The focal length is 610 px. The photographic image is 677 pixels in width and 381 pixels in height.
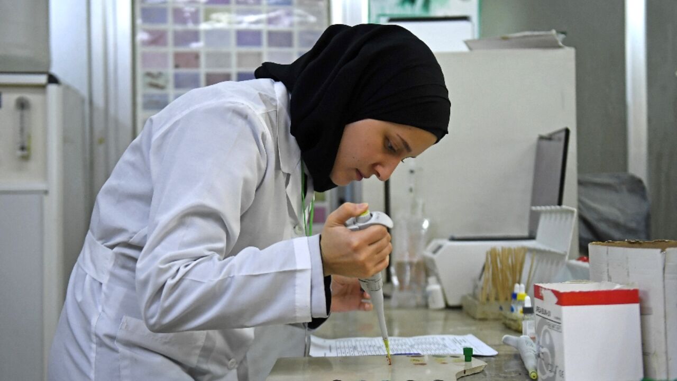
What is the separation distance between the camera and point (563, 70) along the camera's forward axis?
2250 millimetres

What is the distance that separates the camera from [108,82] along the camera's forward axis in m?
2.68

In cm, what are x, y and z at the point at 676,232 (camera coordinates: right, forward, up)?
(148, 265, -18)

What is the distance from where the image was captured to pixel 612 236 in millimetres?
2385

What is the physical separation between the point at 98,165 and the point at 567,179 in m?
1.93

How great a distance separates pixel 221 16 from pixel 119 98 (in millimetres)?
590

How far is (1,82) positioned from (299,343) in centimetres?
133

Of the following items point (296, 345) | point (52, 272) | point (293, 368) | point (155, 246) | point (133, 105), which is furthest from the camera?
point (133, 105)

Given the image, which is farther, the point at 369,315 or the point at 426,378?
the point at 369,315

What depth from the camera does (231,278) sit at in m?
0.88

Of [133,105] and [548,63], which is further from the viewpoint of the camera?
[133,105]

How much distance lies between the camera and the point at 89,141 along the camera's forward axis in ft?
8.64

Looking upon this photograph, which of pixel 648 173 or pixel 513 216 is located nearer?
pixel 513 216

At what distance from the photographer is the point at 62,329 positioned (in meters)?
1.18

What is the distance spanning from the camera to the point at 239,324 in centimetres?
90

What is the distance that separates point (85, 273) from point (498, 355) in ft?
2.73

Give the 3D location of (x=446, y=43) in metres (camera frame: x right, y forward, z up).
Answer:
(0.49, 2.74, 0.66)

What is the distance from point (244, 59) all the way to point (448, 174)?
113 centimetres

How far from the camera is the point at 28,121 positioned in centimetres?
207

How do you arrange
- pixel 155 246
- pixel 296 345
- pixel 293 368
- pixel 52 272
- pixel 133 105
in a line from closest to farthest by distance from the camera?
pixel 155 246
pixel 293 368
pixel 296 345
pixel 52 272
pixel 133 105

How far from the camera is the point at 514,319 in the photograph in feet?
5.08

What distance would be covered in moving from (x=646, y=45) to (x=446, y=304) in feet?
5.26

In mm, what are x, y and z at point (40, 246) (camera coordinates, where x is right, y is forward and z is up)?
(-1009, 2057, -191)
